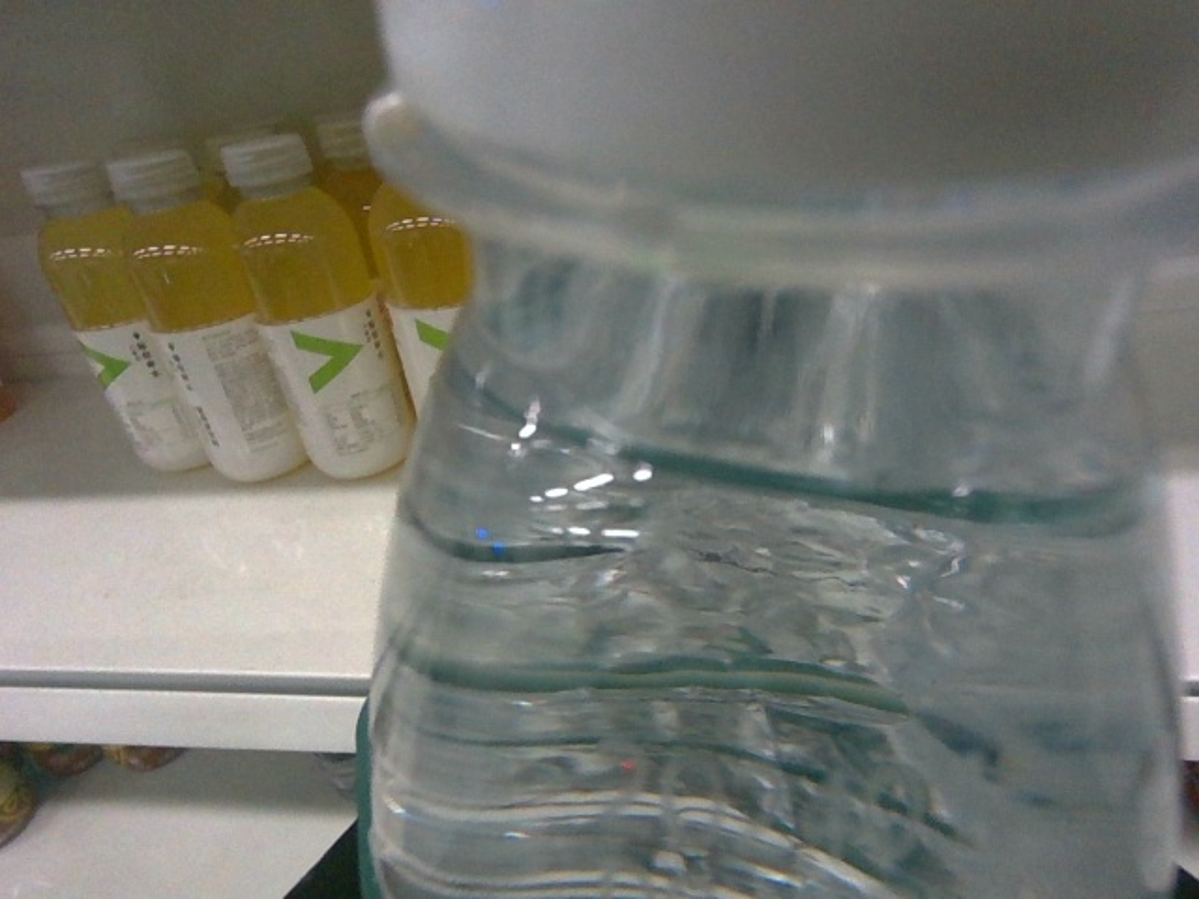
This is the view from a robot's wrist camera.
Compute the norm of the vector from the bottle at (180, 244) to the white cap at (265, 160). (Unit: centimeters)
It's about 6.6 cm.
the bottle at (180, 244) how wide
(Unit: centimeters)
Maybe 5.4 cm.
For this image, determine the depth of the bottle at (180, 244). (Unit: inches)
Depth: 15.1 in.
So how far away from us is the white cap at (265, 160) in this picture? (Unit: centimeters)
36.4 cm.
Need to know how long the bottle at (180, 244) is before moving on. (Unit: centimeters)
Looks like 17.9 cm.
